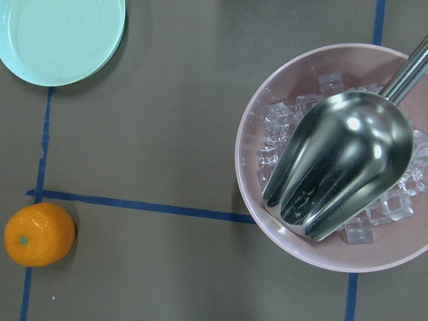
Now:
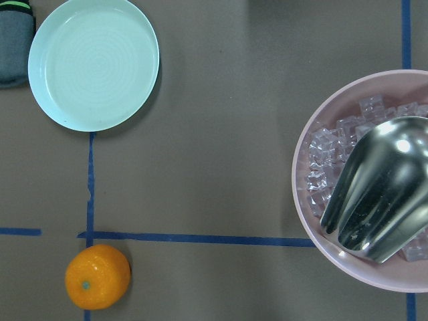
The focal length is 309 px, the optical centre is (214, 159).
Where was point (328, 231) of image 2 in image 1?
[269, 205]
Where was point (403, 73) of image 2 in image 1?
[364, 47]
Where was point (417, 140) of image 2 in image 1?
[368, 119]
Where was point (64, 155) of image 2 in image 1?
[20, 109]
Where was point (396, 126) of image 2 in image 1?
[348, 102]
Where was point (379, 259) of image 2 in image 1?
[317, 238]
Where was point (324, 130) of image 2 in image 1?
[280, 103]
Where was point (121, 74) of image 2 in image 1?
[86, 31]
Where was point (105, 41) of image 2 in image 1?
out of view
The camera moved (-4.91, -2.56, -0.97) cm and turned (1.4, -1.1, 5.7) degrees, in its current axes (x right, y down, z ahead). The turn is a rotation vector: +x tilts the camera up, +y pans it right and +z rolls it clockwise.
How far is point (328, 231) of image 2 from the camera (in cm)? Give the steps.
In image 1: (269, 205)
Lens distortion: small
With the camera's turn undone = (269, 205) rotated by (-1.4, 1.1, -5.7) degrees = (280, 207)
Disparity in x = 280 - 328 = -48 px
Pixels from centre = 280 - 214 = 66 px
Depth = (focal length * move right - pixels from centre * move ahead) / disparity = (309 * (-4.91) - 66 * (-0.97)) / (-48) = (-1517.19 - (-64.02)) / (-48) = -1453.17 / (-48) = 30.3 cm
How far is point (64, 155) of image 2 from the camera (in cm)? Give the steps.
In image 1: (20, 109)
Lens distortion: small
With the camera's turn undone = (20, 109) rotated by (-1.4, 1.1, -5.7) degrees = (25, 136)
Disparity in x = 25 - 64 = -39 px
Pixels from centre = 25 - 214 = -189 px
Depth = (focal length * move right - pixels from centre * move ahead) / disparity = (309 * (-4.91) - (-189) * (-0.97)) / (-39) = (-1517.19 - 183.33) / (-39) = -1700.52 / (-39) = 43.6 cm
